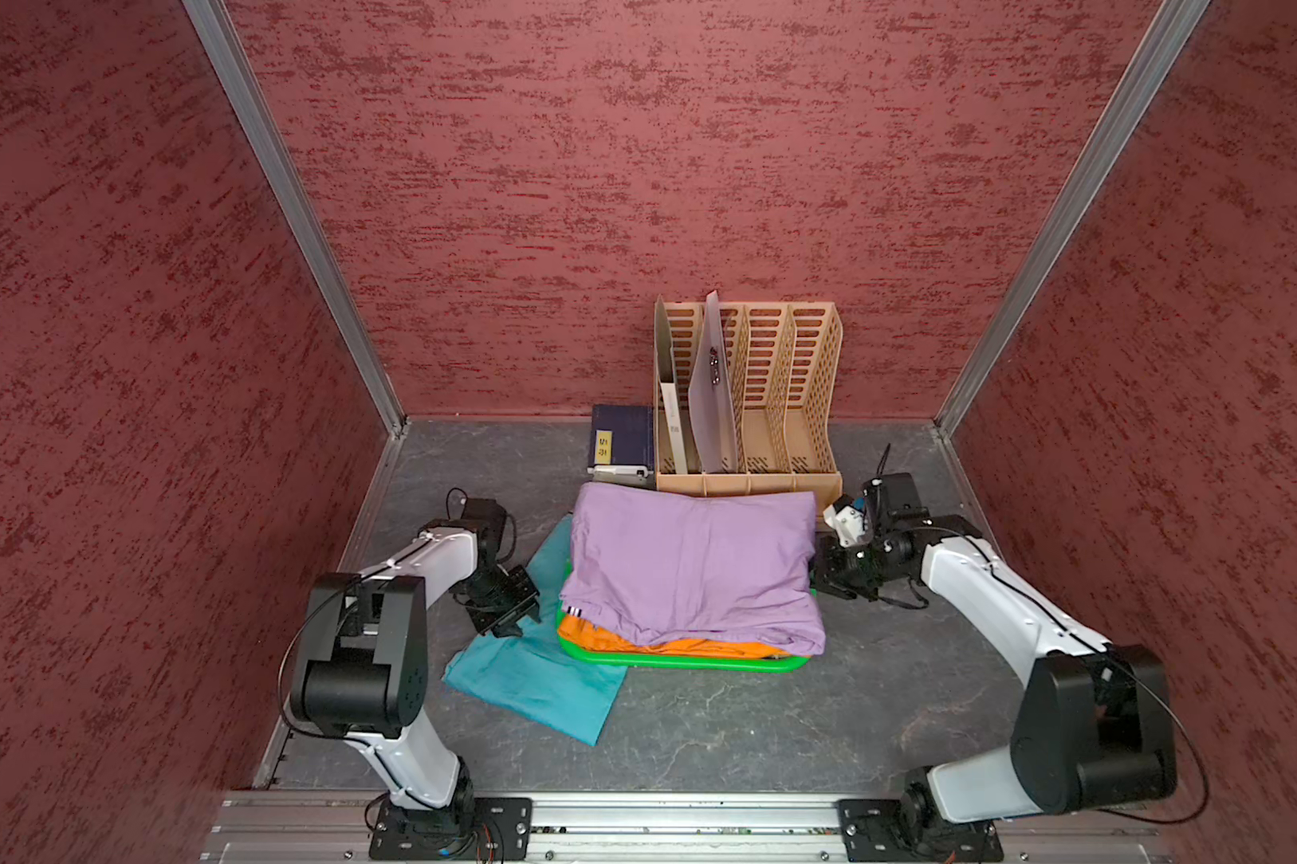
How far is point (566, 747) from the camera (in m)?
0.82
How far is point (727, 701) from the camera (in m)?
0.87
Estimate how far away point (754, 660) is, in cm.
78.3
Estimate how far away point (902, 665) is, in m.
0.91
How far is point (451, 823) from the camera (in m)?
0.65
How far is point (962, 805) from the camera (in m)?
0.61
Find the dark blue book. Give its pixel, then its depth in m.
(620, 433), 1.201 m
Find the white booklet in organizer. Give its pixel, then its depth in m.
(674, 425), 0.924 m
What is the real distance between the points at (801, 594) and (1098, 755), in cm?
38.9
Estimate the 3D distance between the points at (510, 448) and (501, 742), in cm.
57.3
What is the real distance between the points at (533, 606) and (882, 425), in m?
0.83
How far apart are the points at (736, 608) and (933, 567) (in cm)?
28.4
